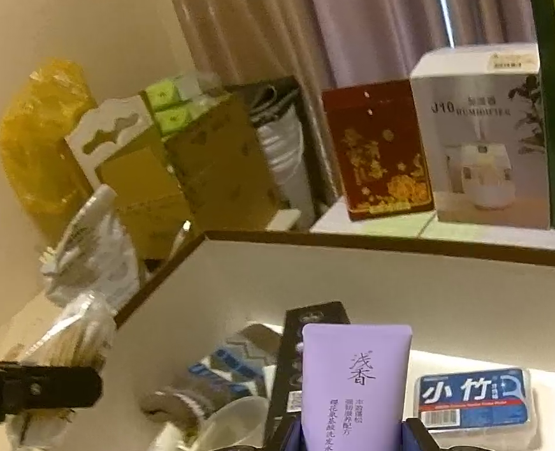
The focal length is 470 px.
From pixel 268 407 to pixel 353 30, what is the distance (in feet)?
4.558

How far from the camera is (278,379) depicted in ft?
0.980

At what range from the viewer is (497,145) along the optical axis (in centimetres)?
44.3

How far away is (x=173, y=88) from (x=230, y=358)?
1.079 m

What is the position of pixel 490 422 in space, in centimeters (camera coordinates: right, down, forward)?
(13.6, 12.5, 26.4)

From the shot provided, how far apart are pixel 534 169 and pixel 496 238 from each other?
90mm

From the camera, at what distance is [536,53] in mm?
406

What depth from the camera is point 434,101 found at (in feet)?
1.500

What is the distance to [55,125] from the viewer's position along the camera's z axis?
1.289 metres

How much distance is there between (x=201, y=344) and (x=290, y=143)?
115.4cm

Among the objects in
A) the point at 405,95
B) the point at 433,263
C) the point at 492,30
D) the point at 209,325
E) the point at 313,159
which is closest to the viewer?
the point at 433,263

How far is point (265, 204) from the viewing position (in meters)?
1.434

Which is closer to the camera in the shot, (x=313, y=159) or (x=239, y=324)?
(x=239, y=324)

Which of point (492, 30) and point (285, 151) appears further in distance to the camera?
point (285, 151)

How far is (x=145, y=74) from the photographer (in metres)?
1.768

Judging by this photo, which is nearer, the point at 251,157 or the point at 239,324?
the point at 239,324

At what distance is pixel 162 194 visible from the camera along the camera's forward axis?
1130mm

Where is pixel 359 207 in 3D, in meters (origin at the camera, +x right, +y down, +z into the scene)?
(0.100, -0.024, 0.584)

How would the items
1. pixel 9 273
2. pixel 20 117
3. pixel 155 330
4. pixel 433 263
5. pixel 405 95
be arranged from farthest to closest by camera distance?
1. pixel 9 273
2. pixel 20 117
3. pixel 405 95
4. pixel 155 330
5. pixel 433 263

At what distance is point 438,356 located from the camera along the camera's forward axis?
0.364 meters

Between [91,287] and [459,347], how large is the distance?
3.157ft

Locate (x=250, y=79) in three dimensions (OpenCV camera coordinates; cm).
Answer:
(-11.9, -57.5, 181.0)

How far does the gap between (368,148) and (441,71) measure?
0.132 metres
